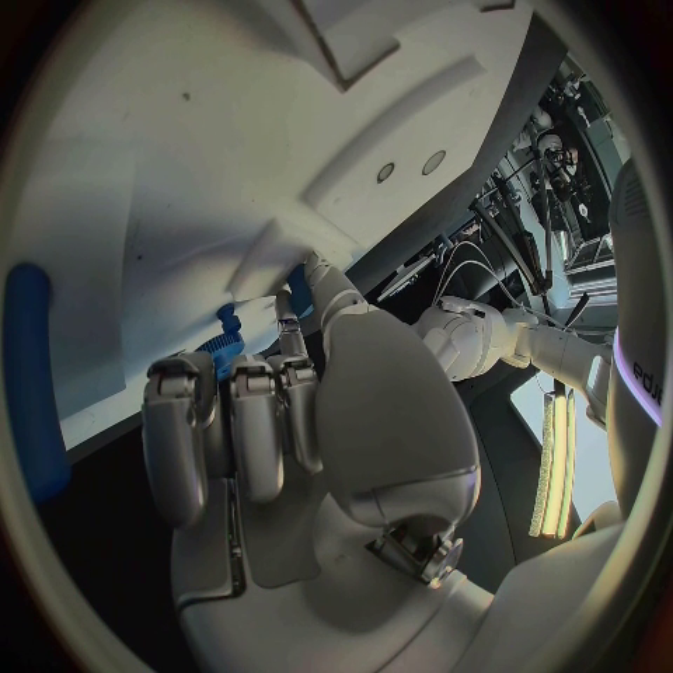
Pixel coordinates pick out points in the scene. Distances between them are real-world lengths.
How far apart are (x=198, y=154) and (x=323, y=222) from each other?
84 mm

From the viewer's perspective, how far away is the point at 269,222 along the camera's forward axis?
0.280ft

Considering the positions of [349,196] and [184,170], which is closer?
[184,170]

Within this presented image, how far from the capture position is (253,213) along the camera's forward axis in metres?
0.074

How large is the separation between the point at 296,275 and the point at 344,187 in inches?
2.32

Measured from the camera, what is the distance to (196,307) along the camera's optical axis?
0.097 metres

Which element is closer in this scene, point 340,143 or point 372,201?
point 340,143

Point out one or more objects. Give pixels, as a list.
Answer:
- board (168, 168)

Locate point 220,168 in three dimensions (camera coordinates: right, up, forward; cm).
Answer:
(-3.7, 4.4, 4.7)

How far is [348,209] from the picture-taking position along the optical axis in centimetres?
10.4

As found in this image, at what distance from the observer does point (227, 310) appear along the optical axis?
0.122m

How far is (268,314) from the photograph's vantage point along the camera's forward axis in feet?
0.649

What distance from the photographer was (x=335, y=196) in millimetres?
88

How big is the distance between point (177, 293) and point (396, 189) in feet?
0.482

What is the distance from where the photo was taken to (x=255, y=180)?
0.060 metres

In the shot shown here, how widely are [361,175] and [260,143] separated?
0.054 metres

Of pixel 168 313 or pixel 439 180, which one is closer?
pixel 168 313

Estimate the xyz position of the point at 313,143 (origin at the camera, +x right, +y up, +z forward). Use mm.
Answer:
(-7, 62, 61)
